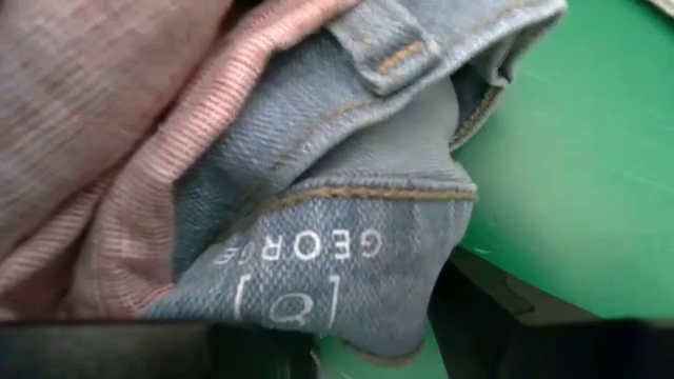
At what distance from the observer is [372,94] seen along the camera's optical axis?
0.210 ft

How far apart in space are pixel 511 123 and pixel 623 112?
1.24 inches

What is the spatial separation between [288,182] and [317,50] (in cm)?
2.7

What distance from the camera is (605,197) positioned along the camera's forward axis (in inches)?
4.10

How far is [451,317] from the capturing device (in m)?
0.083

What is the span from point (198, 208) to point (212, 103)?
2.1 cm

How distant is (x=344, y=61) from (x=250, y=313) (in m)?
0.048

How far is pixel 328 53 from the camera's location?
66 mm

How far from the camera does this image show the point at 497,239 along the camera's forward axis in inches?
4.48

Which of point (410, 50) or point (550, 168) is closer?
point (410, 50)

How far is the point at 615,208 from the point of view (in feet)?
0.337

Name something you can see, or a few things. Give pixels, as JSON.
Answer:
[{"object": "pink ribbed cloth", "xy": [117, 138]}, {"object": "denim waistband", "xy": [348, 237]}]

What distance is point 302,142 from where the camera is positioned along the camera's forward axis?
2.43 inches

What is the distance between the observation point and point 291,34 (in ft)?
0.204

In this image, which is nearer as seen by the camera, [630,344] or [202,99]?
[630,344]

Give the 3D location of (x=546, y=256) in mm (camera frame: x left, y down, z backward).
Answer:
(-68, 21, -108)

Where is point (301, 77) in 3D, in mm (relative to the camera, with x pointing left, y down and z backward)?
(6, -21, -65)

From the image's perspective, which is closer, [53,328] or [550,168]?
[53,328]
